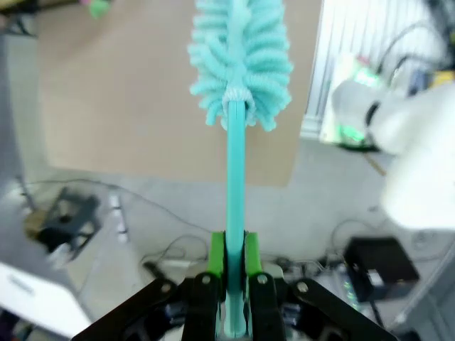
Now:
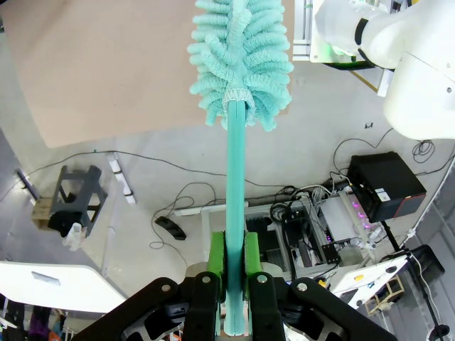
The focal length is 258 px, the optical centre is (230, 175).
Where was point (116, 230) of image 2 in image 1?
[102, 263]
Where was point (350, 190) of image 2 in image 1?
[343, 270]
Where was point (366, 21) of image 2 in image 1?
[379, 104]
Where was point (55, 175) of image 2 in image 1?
[54, 192]
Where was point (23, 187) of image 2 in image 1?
[22, 193]
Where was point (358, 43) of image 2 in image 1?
[368, 125]
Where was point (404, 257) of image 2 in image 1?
hidden
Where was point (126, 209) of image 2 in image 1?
[117, 245]
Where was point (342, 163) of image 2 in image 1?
[339, 243]
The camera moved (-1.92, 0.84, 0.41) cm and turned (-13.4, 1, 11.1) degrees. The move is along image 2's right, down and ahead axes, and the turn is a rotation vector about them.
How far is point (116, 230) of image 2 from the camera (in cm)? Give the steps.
Match in image 1: (102, 263)
Lens distortion: too large to triangulate
Depth by eye ≈ 214.6 cm
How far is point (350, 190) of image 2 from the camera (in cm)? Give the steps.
Match in image 1: (343, 270)
Lens distortion: too large to triangulate
Depth by eye ≈ 204.4 cm
